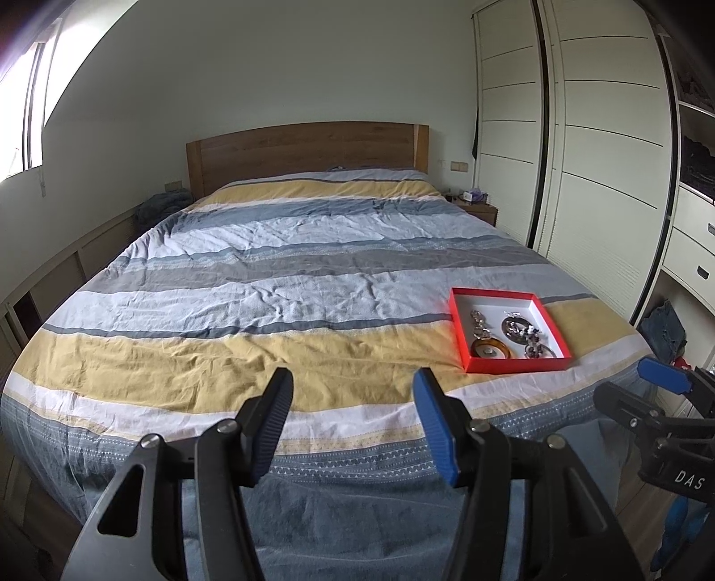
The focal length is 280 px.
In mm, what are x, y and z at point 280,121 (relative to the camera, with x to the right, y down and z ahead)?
(-539, -1325, 1659)

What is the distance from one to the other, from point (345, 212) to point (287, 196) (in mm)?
482

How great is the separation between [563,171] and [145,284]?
2.031 metres

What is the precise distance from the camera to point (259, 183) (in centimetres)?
154.5

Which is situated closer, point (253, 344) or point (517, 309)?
point (253, 344)

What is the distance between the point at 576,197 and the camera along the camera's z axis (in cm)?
107.2

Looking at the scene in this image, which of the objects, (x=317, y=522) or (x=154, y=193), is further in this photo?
(x=154, y=193)

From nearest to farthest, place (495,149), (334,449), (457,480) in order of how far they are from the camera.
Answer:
(457,480) < (334,449) < (495,149)

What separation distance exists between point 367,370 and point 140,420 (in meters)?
0.362

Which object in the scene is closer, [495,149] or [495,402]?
[495,402]

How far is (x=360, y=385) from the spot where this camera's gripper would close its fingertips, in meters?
0.256

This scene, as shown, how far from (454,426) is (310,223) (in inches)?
42.21

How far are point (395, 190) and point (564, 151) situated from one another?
3.679 ft

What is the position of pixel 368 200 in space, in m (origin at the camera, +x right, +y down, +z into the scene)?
(0.080, -0.536, 1.402)

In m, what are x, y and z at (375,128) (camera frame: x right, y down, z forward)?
(0.160, -1.277, 1.748)

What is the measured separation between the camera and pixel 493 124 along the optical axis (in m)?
1.633

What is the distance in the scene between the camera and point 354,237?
35.95 inches

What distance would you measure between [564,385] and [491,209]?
74.34 inches

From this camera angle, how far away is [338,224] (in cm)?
105.1

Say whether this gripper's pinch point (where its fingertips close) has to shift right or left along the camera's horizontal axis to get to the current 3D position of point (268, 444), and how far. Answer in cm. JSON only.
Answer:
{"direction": "left", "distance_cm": 2.8}

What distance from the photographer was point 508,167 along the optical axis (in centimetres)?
161.4

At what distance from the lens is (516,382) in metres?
0.364

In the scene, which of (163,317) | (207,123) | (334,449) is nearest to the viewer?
(334,449)

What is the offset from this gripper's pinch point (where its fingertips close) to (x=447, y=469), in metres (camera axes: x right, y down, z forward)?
(0.027, 0.014, -0.065)

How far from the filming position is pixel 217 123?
5.117ft

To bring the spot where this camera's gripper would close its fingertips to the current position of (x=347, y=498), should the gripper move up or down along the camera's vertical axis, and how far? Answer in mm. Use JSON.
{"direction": "down", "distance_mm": 171}

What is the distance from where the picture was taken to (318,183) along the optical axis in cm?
156.2
